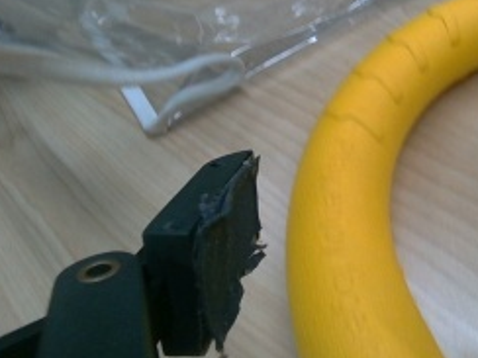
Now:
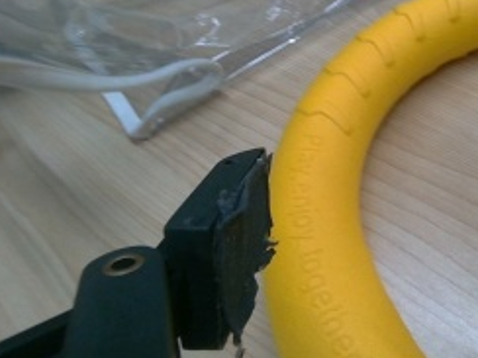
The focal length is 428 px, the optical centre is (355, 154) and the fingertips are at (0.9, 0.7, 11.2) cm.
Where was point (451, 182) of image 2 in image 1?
out of view
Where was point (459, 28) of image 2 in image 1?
out of view
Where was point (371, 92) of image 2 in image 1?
[403, 98]
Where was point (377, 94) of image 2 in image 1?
[408, 100]
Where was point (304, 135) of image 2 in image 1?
[334, 141]
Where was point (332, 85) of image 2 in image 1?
[363, 88]
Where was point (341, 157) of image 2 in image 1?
[372, 165]
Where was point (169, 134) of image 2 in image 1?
[186, 130]
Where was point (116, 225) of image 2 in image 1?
[130, 224]
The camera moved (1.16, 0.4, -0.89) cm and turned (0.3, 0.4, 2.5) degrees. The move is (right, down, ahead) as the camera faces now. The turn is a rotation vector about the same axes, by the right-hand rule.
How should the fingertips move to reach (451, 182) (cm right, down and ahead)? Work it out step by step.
Match in image 1: out of view, so can't triangulate
Depth by eye ≈ 20.0 cm
Right of the camera = (x - centre x) · depth / focal length = (451 - 355) · 20.0 / 428 = 4.5 cm
Down from the camera = (y - centre y) · depth / focal length = (182 - 154) · 20.0 / 428 = 1.3 cm
From the fingertips = (right, down, depth) - fingertips = (4.5, 1.3, 20.0) - (0.9, 0.7, 11.2) = (3.6, 0.6, 8.8) cm
Would the fingertips close on that exact spot? no
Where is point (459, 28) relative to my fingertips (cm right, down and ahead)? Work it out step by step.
Match in image 1: out of view, so can't triangulate
Depth by eye ≈ 22.8 cm
Right of the camera = (x - centre x) · depth / focal length = (459 - 355) · 22.8 / 428 = 5.5 cm
Down from the camera = (y - centre y) · depth / focal length = (28 - 154) · 22.8 / 428 = -6.7 cm
From the fingertips = (right, down, depth) - fingertips = (5.5, -6.7, 22.8) - (0.9, 0.7, 11.2) = (4.6, -7.4, 11.6) cm
Would the fingertips close on that exact spot? no
